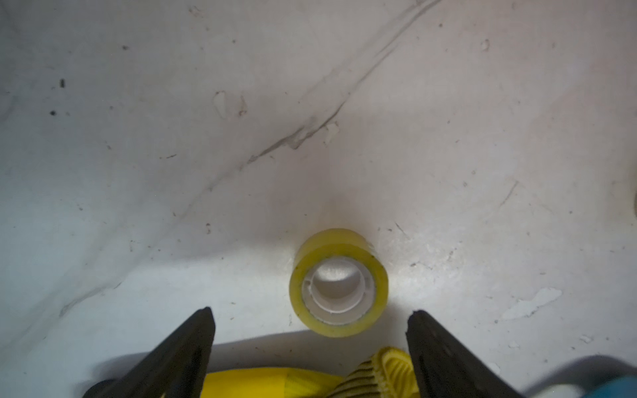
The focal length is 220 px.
**Question:** Would the tool's pointing direction hit within 1 centimetre of the yellow roll at pixel (x=337, y=314)? True or false?
**Answer:** false

**Question:** If the gripper moves 4 centimetres in the direction it points, is it still short of the yellow roll at pixel (x=337, y=314), or not? True or false?
**Answer:** false

